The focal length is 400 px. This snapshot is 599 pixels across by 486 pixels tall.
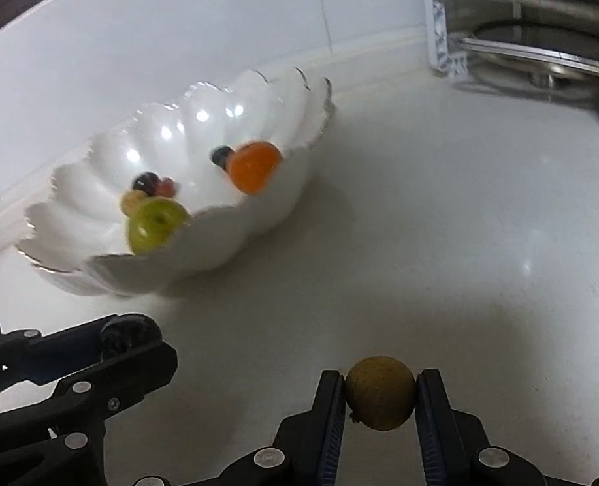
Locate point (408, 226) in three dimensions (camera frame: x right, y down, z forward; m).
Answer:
(0.072, -0.011, 0.260)

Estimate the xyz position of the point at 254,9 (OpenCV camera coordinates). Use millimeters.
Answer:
(-64, -268, 409)

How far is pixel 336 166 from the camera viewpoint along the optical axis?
0.342 meters

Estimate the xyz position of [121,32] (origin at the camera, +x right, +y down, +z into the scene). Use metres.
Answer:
(-0.210, -0.235, 0.379)

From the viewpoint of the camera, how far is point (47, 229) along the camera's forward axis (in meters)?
0.306

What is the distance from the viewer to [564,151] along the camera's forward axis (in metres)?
0.286

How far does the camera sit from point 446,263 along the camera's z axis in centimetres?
22.7

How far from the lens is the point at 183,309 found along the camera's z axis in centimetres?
25.7

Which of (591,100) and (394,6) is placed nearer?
(591,100)

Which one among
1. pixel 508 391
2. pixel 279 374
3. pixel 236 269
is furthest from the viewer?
pixel 236 269

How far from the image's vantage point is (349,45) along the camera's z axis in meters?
0.463

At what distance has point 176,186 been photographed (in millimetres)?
376

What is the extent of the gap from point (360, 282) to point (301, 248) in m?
0.054

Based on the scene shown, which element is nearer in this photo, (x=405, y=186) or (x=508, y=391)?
(x=508, y=391)

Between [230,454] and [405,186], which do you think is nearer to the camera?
[230,454]

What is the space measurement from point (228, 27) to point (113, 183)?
8.36 inches

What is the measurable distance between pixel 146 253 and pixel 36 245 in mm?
147

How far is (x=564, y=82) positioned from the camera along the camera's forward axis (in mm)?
386

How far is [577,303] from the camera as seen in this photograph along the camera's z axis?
17.8 centimetres

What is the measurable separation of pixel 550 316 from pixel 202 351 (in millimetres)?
196

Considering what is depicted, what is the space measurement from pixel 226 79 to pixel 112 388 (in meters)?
0.409

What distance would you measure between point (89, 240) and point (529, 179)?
1.227 ft

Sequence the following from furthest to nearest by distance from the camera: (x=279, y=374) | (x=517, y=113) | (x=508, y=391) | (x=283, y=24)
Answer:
(x=283, y=24) > (x=517, y=113) > (x=279, y=374) > (x=508, y=391)
